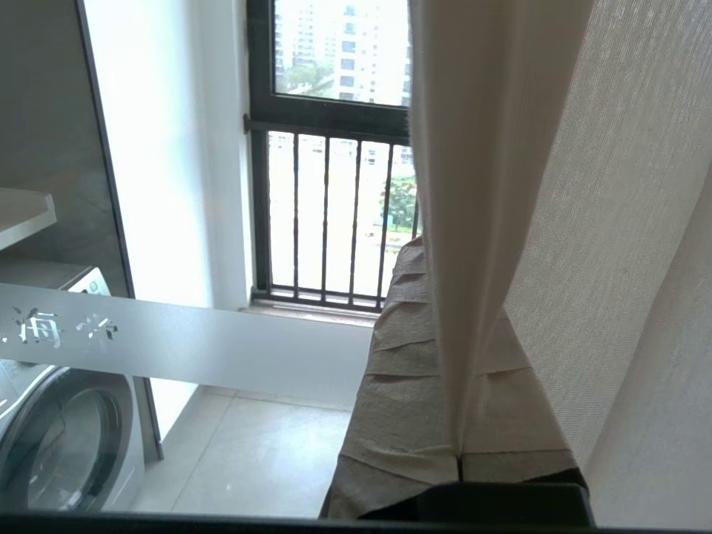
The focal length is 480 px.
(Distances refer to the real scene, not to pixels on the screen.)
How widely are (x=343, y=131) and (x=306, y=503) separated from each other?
1309 mm

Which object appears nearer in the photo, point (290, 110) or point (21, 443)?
point (21, 443)

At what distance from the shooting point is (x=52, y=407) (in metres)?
1.089

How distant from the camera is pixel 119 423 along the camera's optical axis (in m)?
1.342

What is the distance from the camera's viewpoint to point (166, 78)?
147.4cm

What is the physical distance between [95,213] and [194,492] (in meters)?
0.936

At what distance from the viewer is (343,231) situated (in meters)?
1.950

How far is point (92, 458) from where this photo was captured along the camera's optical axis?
126.4 centimetres

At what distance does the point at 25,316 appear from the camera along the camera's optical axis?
40.5 cm

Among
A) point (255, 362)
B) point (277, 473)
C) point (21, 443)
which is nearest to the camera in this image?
point (255, 362)

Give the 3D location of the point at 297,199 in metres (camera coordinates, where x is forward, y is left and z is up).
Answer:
(1.935, 0.226, 0.263)

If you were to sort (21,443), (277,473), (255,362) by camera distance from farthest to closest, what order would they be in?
1. (277,473)
2. (21,443)
3. (255,362)

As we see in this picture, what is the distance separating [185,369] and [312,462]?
1452 millimetres

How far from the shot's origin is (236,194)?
6.047 feet

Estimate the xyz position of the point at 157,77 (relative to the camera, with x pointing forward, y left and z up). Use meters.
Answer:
(1.434, 0.567, 0.546)

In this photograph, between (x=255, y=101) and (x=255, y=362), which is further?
(x=255, y=101)

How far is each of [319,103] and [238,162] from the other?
37.0 cm

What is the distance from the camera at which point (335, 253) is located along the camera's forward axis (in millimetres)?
1989

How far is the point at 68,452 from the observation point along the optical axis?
117.9 centimetres

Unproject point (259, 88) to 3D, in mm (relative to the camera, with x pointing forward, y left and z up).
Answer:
(1793, 345, 652)

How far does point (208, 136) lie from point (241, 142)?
0.114 m

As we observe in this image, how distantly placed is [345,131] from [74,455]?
130.0 centimetres
